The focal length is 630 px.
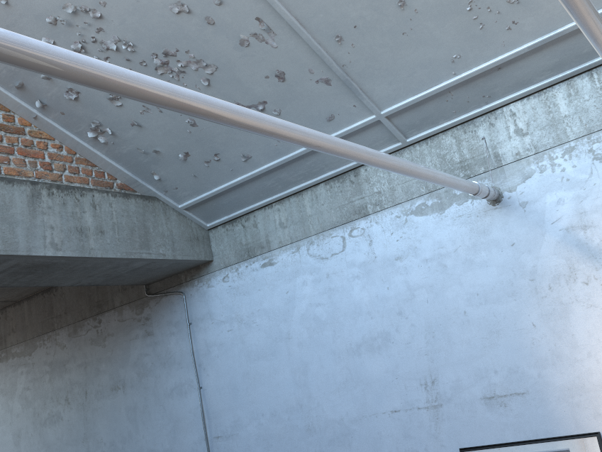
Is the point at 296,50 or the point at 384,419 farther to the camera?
the point at 384,419

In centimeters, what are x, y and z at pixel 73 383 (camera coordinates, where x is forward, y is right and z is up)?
(822, -294, -203)

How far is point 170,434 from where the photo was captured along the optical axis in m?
7.11

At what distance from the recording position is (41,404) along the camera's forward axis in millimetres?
8614

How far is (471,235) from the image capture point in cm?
518

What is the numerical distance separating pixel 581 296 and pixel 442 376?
1308mm

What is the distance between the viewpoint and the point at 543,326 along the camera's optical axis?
4.80 meters

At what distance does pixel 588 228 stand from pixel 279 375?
3.20 m

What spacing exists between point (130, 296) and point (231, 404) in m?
1.99

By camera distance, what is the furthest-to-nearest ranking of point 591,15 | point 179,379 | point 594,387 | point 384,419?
point 179,379, point 384,419, point 594,387, point 591,15

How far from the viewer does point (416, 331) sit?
5.42 meters

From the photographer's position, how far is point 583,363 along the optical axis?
4621 mm

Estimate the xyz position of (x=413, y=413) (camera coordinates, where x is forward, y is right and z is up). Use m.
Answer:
(5.39, 0.96, -1.59)

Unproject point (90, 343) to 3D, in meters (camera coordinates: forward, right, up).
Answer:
(8.08, -2.68, -1.50)

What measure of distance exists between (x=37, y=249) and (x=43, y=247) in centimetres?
6

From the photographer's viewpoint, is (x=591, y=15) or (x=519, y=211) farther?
(x=519, y=211)

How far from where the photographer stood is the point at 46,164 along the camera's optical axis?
568cm

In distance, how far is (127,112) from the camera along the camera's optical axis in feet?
18.1

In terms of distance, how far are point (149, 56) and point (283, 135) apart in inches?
102

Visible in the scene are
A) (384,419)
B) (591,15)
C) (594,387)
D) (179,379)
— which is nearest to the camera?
(591,15)

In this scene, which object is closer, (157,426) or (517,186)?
(517,186)

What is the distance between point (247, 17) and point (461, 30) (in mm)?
1568

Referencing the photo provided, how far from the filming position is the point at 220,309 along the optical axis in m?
6.79
